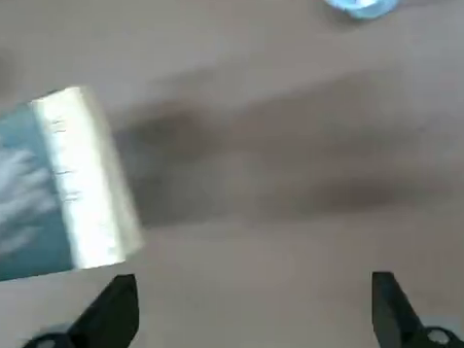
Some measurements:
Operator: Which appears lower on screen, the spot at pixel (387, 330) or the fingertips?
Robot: the spot at pixel (387, 330)
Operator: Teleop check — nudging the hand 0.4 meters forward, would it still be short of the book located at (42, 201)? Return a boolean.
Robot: false
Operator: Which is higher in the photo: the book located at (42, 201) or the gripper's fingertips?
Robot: the book located at (42, 201)
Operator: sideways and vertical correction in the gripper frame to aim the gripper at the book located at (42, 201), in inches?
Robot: 9.2 inches to the left and 1.6 inches down
